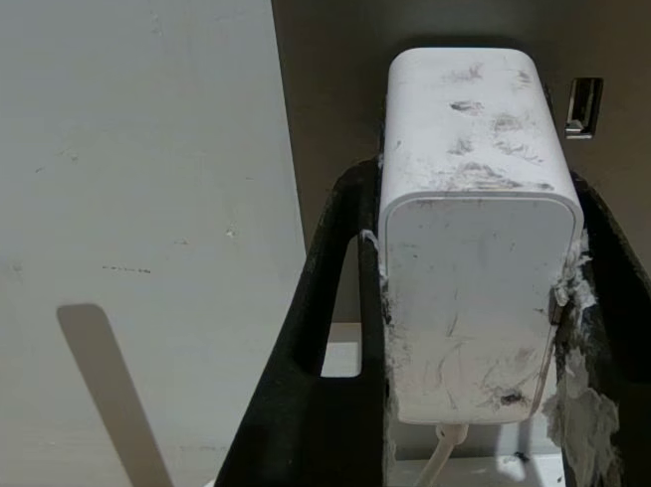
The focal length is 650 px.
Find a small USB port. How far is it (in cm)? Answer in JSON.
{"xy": [588, 86], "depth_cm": 13.3}
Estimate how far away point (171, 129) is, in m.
0.144
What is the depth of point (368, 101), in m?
0.134
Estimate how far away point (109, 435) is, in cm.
19.6
